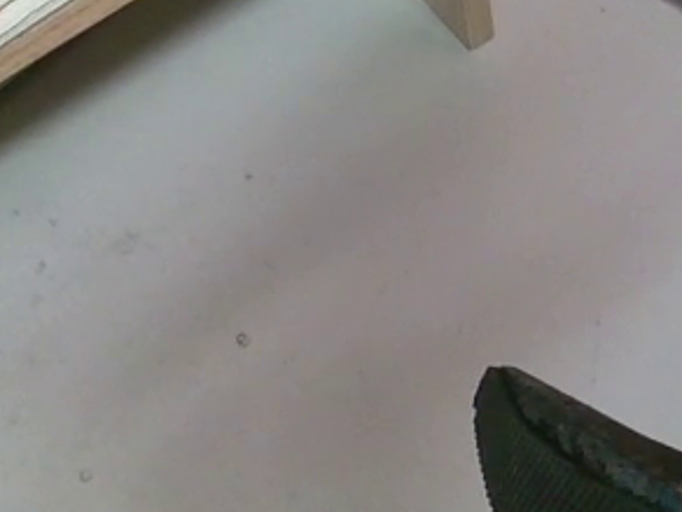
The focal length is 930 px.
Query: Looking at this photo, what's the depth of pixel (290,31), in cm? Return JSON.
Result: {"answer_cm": 41.1}
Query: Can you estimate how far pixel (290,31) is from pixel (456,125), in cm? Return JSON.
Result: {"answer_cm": 9.1}
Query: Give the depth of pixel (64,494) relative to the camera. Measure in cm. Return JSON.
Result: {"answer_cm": 33.1}
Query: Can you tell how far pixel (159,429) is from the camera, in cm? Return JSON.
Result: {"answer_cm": 33.6}
